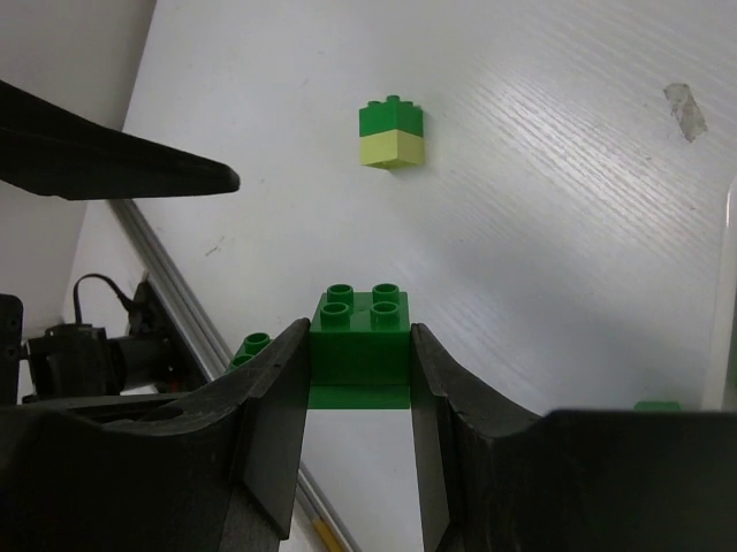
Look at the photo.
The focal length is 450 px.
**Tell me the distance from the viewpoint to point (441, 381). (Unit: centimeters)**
9.3 cm.

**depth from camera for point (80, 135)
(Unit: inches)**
4.9 in.

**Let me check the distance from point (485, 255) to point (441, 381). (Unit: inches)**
8.1 in.

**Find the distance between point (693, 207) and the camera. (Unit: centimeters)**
21.9 cm.

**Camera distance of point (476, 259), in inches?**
11.5 in.

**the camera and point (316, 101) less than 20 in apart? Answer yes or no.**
Yes.

